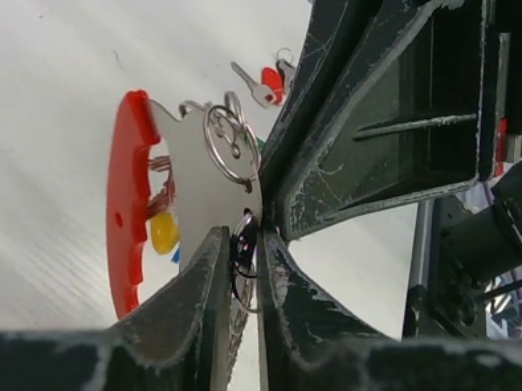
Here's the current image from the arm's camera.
Say whether the glossy red strap @ 134,131 is less than 3 centimetres from the pincer tips. Write 1 for yes and 0 for no.
0
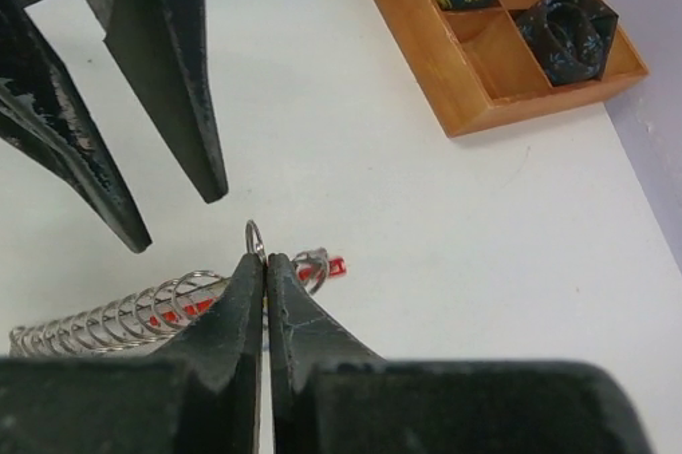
Say whether the wooden tray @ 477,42 is less than 22 centimetres from the pincer tips. Write 1 for yes and 0 for no.
0
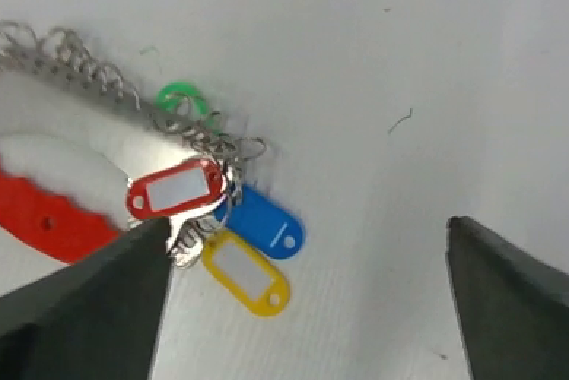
Say whether the red-headed key @ 181,189 is less than 30 centimetres from the pincer tips. Write 1 for yes and 0 for no.
1
